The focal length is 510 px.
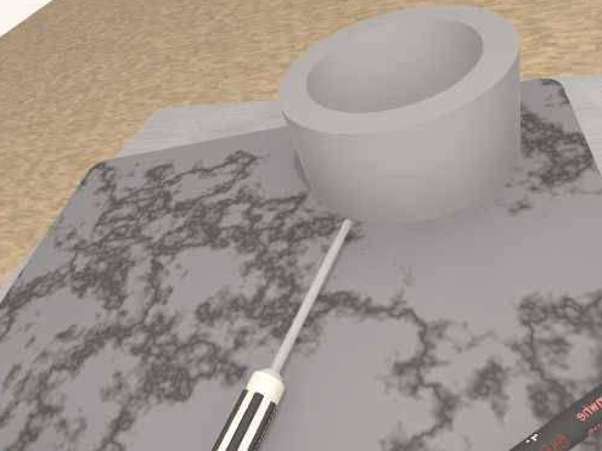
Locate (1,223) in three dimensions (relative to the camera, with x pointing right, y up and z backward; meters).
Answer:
(-1.252, 0.010, -2.112)

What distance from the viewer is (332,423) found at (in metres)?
0.162

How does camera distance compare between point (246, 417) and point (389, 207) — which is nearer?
point (246, 417)

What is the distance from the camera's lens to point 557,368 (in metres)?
0.153

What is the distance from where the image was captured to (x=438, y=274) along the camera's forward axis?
0.191 metres

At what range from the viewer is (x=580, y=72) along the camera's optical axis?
1656 mm

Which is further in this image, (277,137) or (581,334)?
(277,137)

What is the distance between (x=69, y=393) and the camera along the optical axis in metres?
0.204

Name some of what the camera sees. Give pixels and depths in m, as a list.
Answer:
- screwdriver (266, 383): 0.166 m
- pen (566, 428): 0.134 m

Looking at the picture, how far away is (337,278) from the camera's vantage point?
0.672ft

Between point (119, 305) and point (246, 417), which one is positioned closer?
point (246, 417)

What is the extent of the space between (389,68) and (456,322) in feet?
0.472

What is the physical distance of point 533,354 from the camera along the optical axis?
0.159m

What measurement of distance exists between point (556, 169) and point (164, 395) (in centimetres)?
18.1

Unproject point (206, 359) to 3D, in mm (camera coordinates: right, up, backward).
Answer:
(-37, -52, -196)

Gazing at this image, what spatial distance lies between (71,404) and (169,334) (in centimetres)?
4.6

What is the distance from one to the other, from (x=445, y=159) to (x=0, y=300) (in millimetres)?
233

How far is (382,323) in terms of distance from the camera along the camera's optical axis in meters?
0.183
